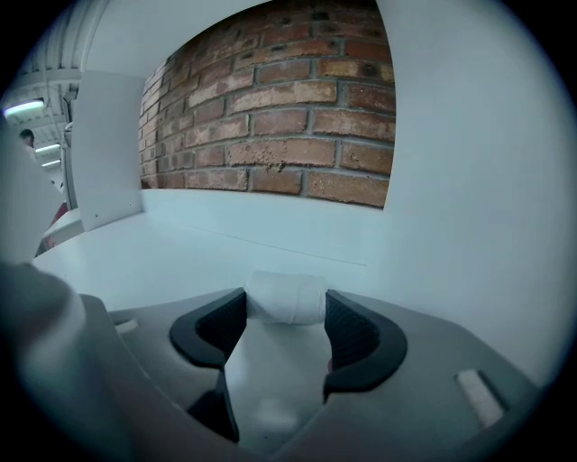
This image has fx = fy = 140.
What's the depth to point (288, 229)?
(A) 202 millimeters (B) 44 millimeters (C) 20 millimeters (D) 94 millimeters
(A)
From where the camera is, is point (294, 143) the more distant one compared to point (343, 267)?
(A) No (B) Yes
(B)
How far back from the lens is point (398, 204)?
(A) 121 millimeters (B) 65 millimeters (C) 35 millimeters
(A)
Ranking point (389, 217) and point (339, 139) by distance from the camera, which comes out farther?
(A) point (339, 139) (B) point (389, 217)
(A)
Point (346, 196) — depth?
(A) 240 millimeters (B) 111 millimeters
(A)
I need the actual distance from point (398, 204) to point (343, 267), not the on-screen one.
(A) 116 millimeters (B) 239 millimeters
(A)
